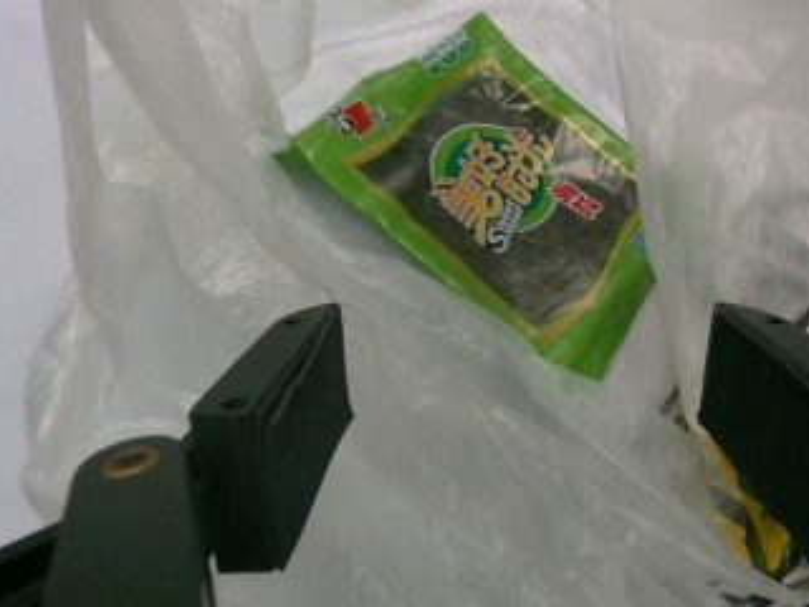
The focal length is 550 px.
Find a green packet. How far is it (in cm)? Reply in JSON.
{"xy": [466, 155], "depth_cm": 21.0}
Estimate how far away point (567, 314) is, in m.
0.190
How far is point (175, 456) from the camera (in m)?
0.065
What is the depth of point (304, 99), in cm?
22.6
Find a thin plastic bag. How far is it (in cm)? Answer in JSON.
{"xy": [514, 491], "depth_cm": 17.0}
